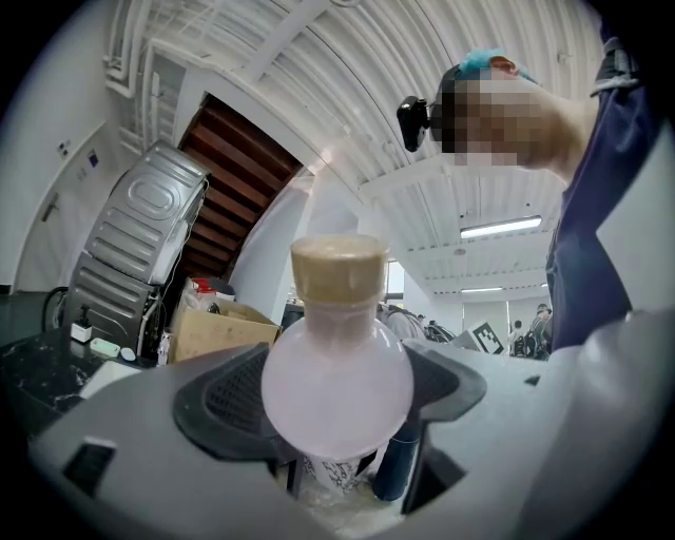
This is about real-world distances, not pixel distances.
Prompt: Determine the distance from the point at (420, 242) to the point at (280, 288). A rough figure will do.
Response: around 2.7 m

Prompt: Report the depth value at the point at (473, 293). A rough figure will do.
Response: around 4.3 m

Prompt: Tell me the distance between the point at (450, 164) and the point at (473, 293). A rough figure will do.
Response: around 5.0 m

